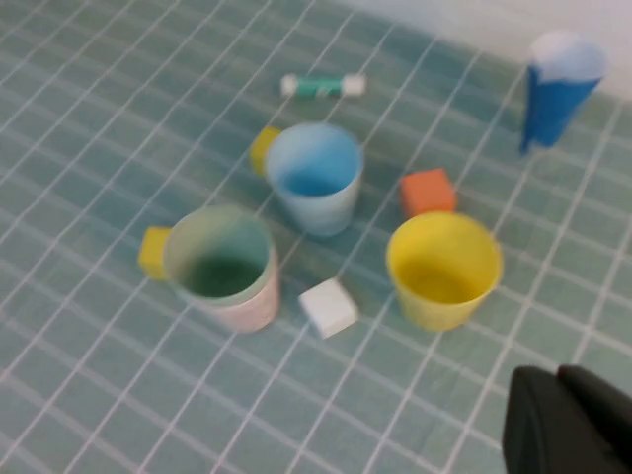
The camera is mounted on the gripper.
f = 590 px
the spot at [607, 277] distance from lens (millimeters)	499
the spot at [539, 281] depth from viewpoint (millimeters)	502
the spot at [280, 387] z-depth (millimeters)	471
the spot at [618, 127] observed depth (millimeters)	573
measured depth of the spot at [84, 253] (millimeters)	541
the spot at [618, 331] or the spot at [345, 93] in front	spot at [618, 331]
